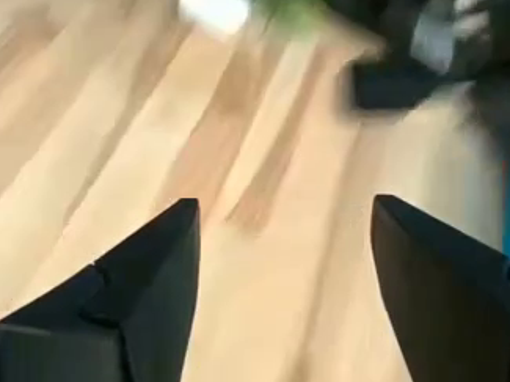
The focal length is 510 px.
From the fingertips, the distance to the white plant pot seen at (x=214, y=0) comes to 0.367 meters.
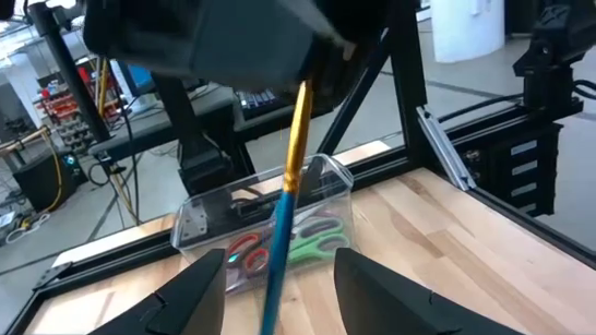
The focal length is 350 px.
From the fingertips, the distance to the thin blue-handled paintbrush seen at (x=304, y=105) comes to 0.049 meters.
